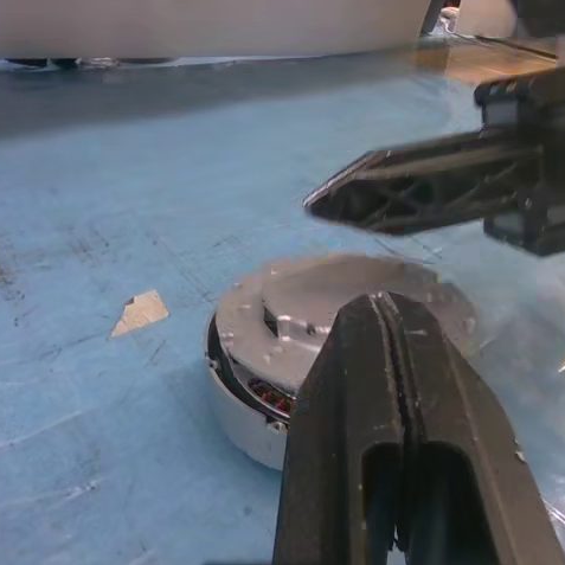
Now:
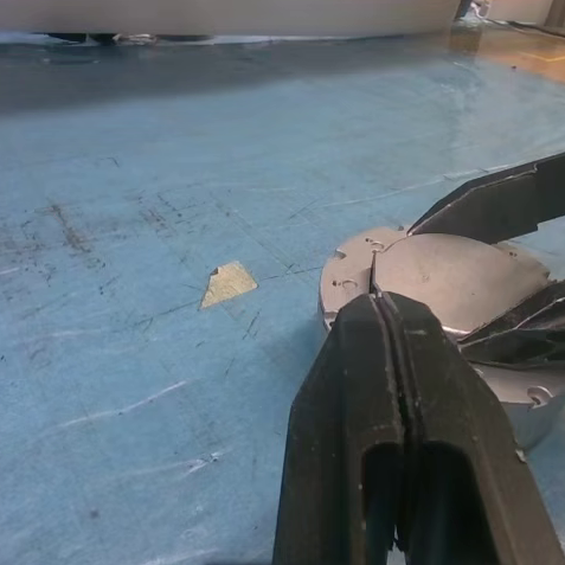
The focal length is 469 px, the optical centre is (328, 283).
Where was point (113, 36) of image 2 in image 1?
[74, 60]
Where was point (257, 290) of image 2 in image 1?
[168, 319]
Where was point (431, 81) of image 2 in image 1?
[386, 99]
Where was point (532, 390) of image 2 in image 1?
hidden
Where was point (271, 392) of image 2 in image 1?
[161, 420]
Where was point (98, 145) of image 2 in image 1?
[41, 173]
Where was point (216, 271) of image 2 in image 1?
[131, 301]
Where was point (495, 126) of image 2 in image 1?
hidden
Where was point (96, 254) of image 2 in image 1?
[17, 285]
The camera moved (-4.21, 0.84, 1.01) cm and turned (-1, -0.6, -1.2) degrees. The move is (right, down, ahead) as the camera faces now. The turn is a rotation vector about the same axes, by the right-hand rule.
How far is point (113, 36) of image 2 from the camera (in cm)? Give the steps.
In image 1: (74, 60)
Lens distortion: small
Corrected for the turn = (74, 60) rotated by (1, 0.6, 1.2) degrees = (83, 46)
Parallax in x = 83 - 113 = -30 px
Pixels from centre = 83 - 328 = -245 px
Depth = (focal length * move right - pixels from centre * move ahead) / parallax = (469 * (-4.21) - (-245) * 1.01) / (-30) = (-1974.49 - (-247.45)) / (-30) = -1727.04 / (-30) = 57.6 cm
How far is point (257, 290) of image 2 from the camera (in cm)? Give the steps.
In image 1: (168, 319)
Lens distortion: small
Corrected for the turn = (168, 319) rotated by (1, 0.6, 1.2) degrees = (173, 307)
Parallax in x = 173 - 257 = -84 px
Pixels from centre = 173 - 328 = -155 px
Depth = (focal length * move right - pixels from centre * move ahead) / parallax = (469 * (-4.21) - (-155) * 1.01) / (-84) = (-1974.49 - (-156.55)) / (-84) = -1817.94 / (-84) = 21.6 cm
